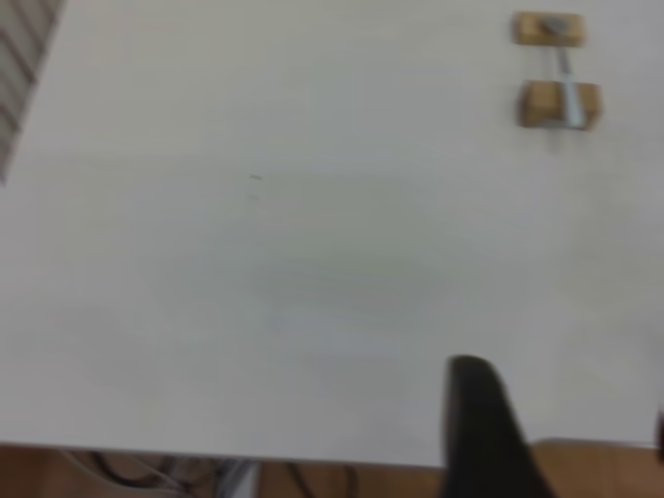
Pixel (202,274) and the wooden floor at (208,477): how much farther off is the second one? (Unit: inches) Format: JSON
{"value_in": 26.1}
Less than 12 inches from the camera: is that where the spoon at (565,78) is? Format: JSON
{"value": false}
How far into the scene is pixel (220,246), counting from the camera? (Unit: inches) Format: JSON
{"value_in": 20.8}
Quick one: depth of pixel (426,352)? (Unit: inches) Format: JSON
{"value_in": 19.2}
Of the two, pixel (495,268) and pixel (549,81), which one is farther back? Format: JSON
{"value": "pixel (549,81)"}
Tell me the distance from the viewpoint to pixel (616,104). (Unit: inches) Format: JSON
{"value_in": 23.4}
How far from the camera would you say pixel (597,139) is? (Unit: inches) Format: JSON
{"value_in": 22.7}
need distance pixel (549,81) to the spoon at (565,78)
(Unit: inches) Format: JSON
{"value_in": 1.9}
